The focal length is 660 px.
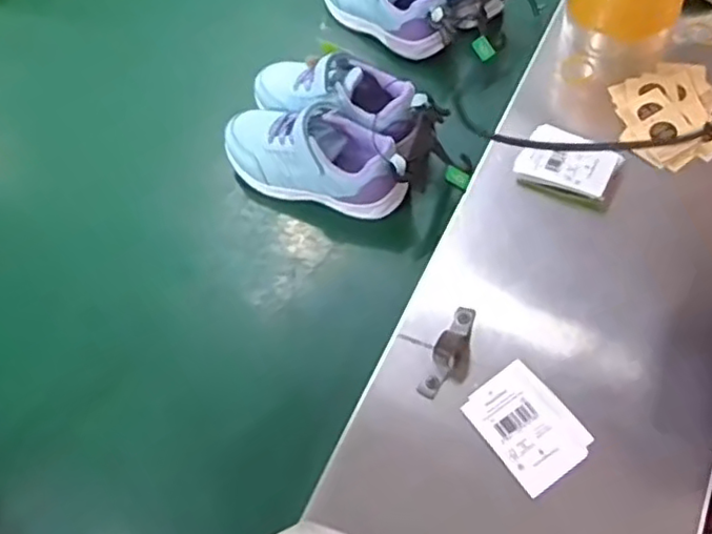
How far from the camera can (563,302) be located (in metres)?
0.510

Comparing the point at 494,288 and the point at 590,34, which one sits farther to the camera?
the point at 590,34

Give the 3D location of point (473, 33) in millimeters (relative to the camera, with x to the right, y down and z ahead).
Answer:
(120, -239, 672)

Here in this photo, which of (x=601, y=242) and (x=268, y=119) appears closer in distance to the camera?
(x=601, y=242)

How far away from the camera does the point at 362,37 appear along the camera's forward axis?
0.723 m

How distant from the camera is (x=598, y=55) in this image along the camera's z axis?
638 mm

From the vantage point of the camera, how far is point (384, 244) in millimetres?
599

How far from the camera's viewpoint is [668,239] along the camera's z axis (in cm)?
54.0

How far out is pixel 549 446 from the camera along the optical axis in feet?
1.472

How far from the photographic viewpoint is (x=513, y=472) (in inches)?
17.56

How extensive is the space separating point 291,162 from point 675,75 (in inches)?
14.24

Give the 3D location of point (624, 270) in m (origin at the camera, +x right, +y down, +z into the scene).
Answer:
(0.213, 0.003, 0.518)

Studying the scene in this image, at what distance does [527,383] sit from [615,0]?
1.193ft

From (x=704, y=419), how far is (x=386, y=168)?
30.6 centimetres

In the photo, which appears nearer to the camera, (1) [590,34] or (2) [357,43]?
(1) [590,34]

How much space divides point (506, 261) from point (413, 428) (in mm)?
160

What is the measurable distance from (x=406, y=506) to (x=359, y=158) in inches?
12.11

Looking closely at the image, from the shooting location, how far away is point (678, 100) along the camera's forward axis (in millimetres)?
585

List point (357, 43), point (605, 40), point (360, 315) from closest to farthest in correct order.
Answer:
point (360, 315)
point (605, 40)
point (357, 43)

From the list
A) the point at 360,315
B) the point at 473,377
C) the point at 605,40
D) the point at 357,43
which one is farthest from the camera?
the point at 357,43

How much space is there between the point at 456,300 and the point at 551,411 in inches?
4.51

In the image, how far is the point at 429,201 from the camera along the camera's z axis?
0.601 meters

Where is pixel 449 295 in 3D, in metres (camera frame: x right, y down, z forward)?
(0.075, 0.023, 0.528)
